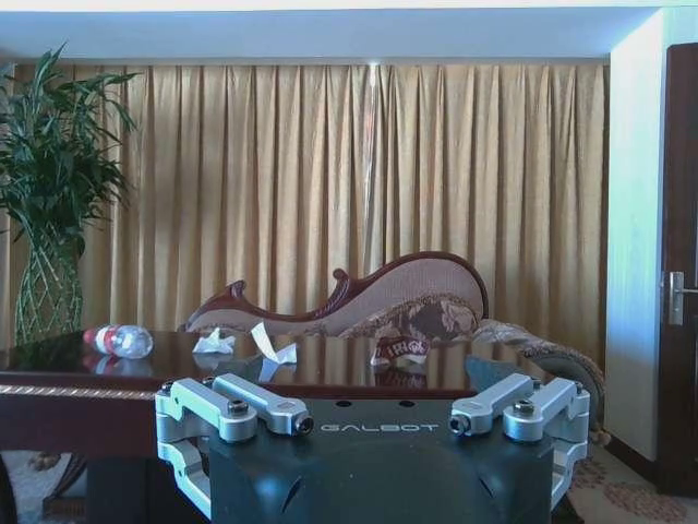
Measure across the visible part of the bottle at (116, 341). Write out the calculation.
True span ≈ 6.6 cm
Opposite edges: (116, 355), (118, 325)
Span in pixels = √((118 − 116)² + (355 − 325)²) = 30 px
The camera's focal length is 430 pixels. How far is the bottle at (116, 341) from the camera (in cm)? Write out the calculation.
Distance from the camera = focal length × true span / span in pixels = 430 × 6.6 / 30 = 94.6 cm
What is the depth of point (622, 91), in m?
2.330
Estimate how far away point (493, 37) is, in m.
2.366
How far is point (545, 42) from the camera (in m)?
2.411
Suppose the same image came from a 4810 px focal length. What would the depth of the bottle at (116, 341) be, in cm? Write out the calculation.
Distance from the camera = focal length × true span / span in pixels = 4810 × 6.6 / 30 = 1058.2 cm
